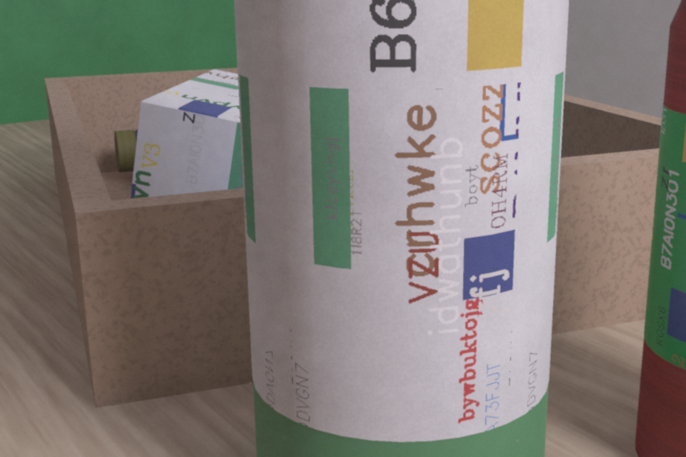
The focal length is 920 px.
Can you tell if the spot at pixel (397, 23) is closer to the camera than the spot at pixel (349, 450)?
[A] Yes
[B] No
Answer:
[A] Yes
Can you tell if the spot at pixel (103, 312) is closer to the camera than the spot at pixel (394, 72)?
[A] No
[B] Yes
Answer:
[A] No
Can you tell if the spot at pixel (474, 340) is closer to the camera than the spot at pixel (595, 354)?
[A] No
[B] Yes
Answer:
[B] Yes
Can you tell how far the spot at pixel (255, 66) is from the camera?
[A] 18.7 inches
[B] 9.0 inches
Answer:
[B] 9.0 inches
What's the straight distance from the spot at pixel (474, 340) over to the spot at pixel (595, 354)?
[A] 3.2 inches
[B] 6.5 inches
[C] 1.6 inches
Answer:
[B] 6.5 inches
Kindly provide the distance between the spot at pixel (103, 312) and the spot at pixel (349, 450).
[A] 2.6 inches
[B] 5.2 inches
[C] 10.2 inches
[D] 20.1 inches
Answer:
[B] 5.2 inches
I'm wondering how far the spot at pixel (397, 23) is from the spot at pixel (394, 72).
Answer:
0.4 inches
